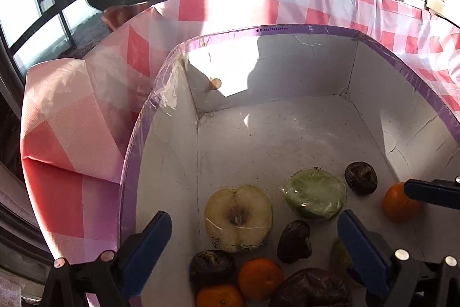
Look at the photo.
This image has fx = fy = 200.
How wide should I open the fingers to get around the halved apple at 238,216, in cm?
6.1 cm

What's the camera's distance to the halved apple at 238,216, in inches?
6.8 in

